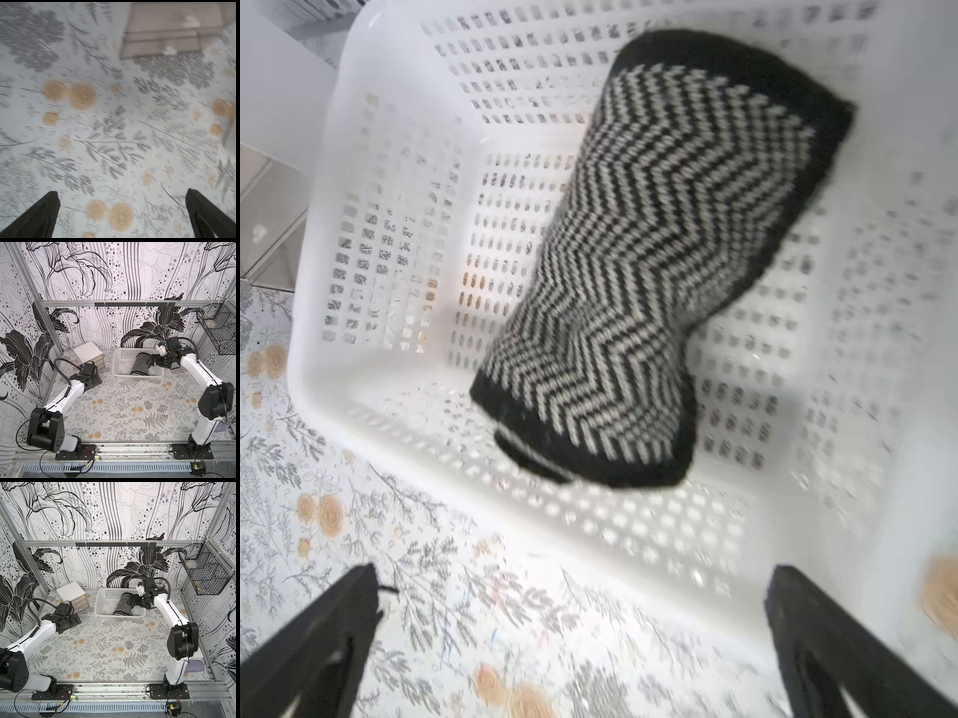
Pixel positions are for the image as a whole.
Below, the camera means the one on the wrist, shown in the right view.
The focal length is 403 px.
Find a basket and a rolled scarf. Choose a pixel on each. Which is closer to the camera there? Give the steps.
Basket: pixel (328, 247), depth ≈ 28.3 cm
Rolled scarf: pixel (638, 260), depth ≈ 18.6 cm
Depths: 18.6 < 28.3
Closer: rolled scarf
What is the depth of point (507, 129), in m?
0.325
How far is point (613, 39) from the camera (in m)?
0.226
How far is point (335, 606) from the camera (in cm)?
7.9
